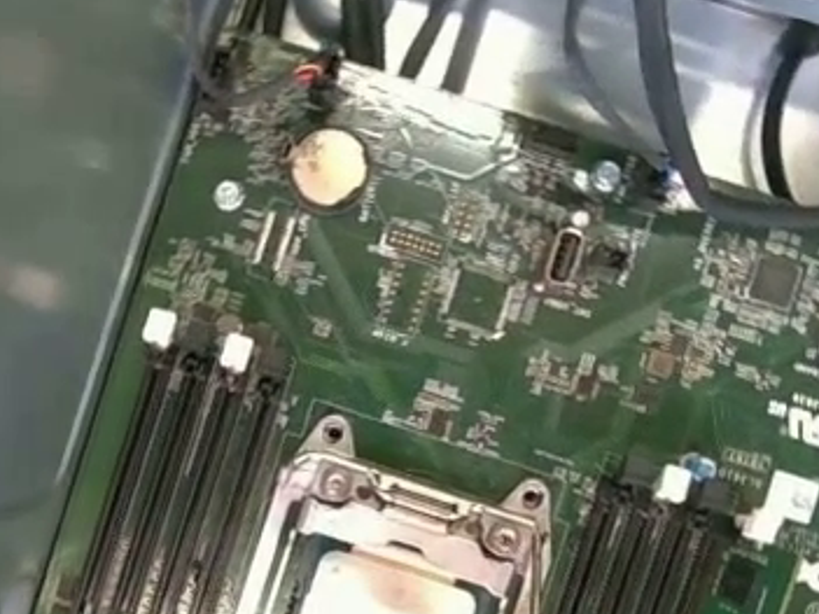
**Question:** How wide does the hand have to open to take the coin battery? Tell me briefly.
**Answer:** Looks like 20 mm.

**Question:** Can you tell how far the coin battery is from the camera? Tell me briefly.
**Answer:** The coin battery sits about 242 mm away.

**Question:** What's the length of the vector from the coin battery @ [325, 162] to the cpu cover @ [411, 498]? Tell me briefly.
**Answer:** Close to 91 mm.

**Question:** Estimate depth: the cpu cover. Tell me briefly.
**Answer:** Estimated at 243 mm.

